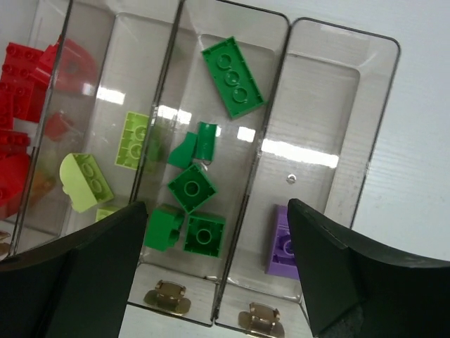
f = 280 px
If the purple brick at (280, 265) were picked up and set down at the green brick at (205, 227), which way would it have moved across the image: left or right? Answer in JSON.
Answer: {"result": "left"}
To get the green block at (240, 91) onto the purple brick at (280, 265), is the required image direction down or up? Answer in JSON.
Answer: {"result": "down"}
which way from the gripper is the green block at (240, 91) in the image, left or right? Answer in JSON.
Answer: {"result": "right"}
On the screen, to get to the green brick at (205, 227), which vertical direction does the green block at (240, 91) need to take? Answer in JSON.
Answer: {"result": "down"}
